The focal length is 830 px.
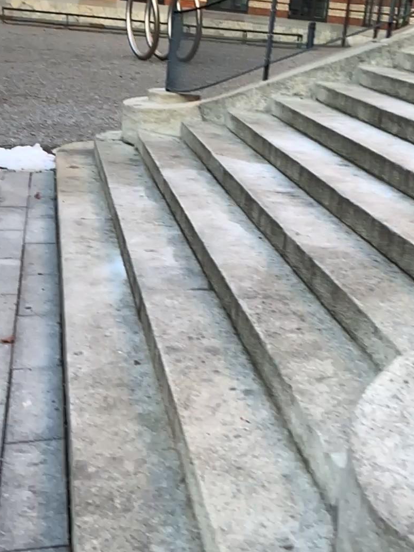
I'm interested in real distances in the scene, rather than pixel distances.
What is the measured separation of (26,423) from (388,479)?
1.70m

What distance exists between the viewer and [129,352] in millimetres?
3392

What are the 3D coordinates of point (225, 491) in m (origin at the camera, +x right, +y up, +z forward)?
(0.05, -0.58, 2.29)

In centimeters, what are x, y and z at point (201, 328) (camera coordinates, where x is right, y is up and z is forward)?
(-2, -20, 329)

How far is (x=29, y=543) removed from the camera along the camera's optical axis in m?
2.47

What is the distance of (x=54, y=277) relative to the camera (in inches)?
182

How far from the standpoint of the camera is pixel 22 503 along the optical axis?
265 cm

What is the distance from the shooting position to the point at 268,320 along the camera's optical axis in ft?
10.1

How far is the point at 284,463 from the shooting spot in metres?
2.41

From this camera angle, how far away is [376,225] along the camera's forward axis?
3.59 m

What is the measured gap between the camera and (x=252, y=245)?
3930mm

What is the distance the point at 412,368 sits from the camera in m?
2.24

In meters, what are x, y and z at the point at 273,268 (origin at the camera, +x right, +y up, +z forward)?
(0.29, 0.03, 3.62)
